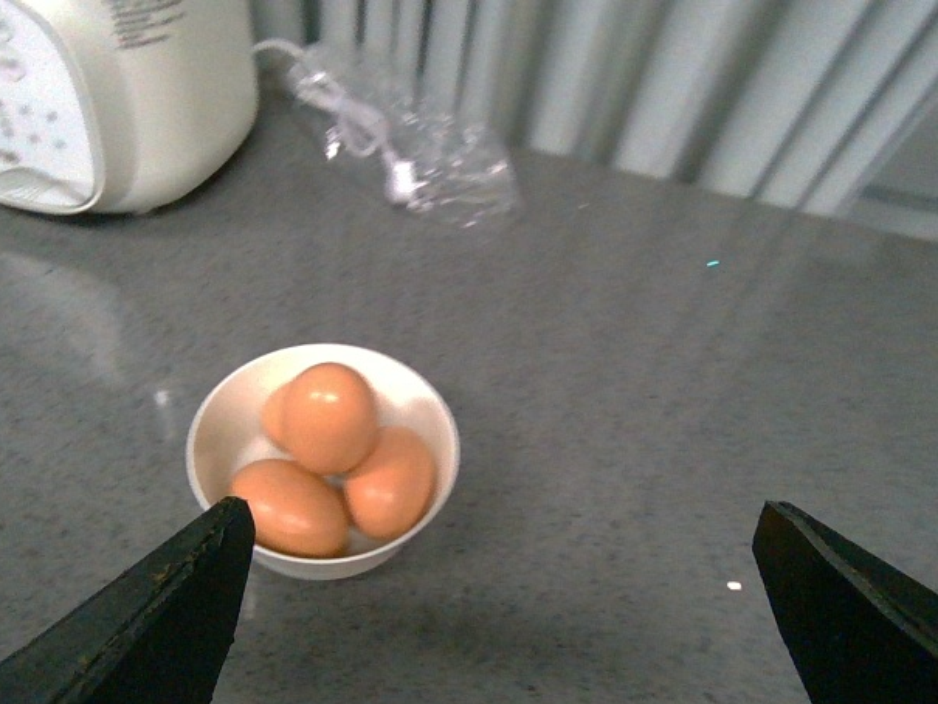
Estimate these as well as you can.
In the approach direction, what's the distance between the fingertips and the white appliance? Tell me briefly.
Approx. 29.1cm.
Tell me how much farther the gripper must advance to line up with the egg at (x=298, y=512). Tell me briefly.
About 12.0cm, forward only.
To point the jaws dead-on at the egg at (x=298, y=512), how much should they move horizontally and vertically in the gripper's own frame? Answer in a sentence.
Move the gripper 6.9cm to the left and 10.8cm down.
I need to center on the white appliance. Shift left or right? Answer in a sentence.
The answer is left.
